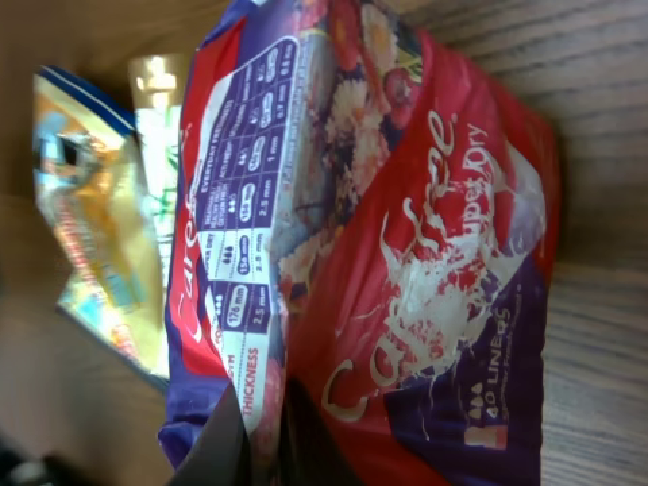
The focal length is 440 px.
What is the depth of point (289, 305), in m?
0.075
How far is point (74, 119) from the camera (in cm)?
25.5
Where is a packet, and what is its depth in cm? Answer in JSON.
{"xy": [91, 186], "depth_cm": 27.3}
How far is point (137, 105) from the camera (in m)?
0.233
